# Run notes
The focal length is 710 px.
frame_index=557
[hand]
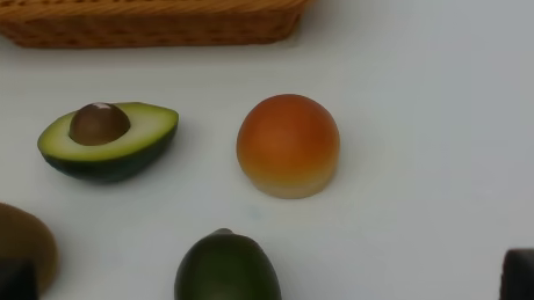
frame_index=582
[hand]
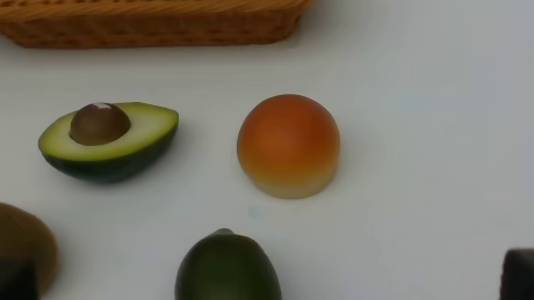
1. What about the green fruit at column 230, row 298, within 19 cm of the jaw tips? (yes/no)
no
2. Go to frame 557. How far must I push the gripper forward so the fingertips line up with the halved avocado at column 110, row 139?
about 31.0 cm
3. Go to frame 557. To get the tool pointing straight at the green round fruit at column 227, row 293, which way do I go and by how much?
0.9 cm left, 14.8 cm down
